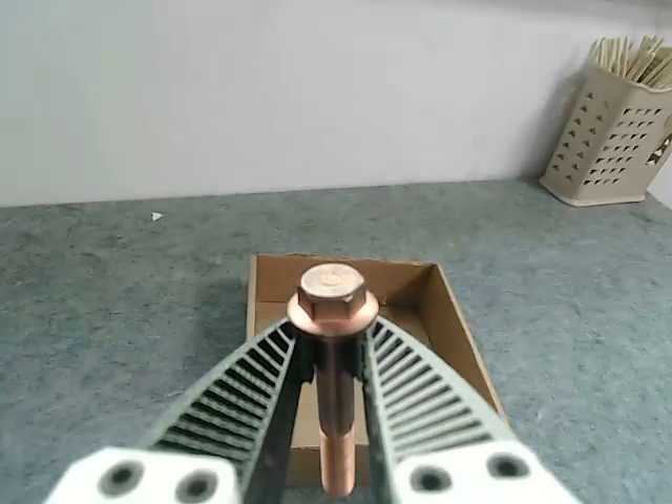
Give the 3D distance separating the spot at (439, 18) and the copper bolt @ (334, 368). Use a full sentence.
In the real scene, the spot at (439, 18) and the copper bolt @ (334, 368) are separated by 0.448 m, point to point.

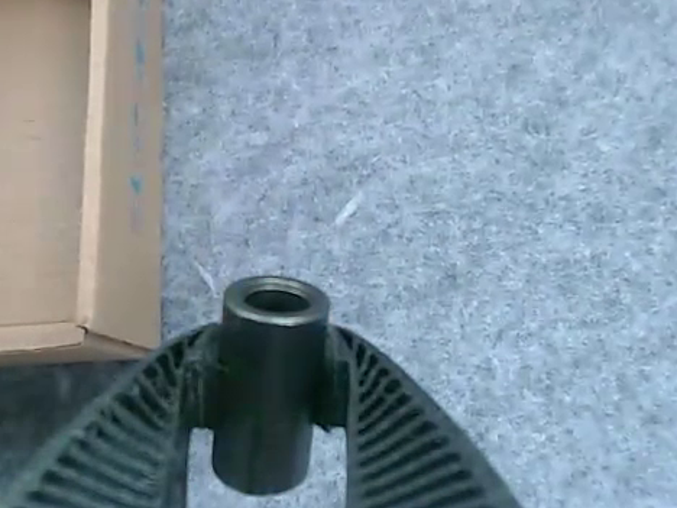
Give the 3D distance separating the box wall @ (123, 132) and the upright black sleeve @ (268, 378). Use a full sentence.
In the real scene, the box wall @ (123, 132) and the upright black sleeve @ (268, 378) are separated by 0.101 m, point to point.

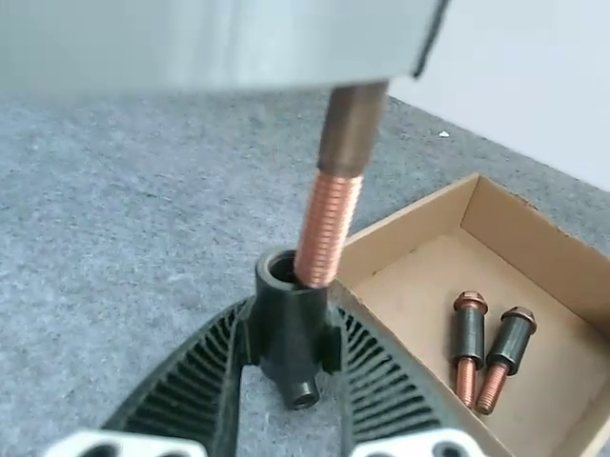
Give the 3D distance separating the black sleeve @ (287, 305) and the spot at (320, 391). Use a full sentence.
In the real scene, the black sleeve @ (287, 305) and the spot at (320, 391) are separated by 0.151 m, point to point.

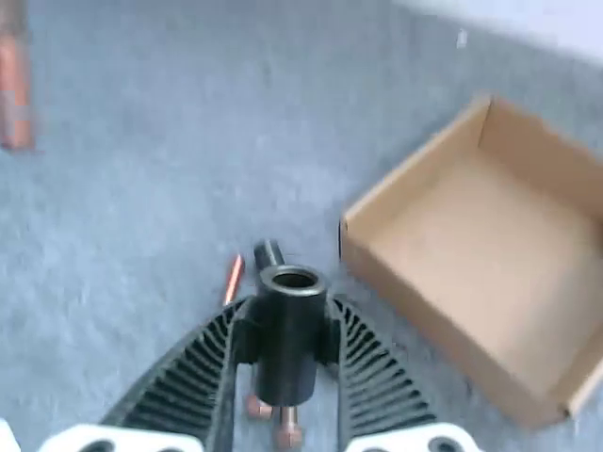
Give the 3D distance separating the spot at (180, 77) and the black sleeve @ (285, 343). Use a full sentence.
In the real scene, the spot at (180, 77) and the black sleeve @ (285, 343) are separated by 0.370 m, point to point.

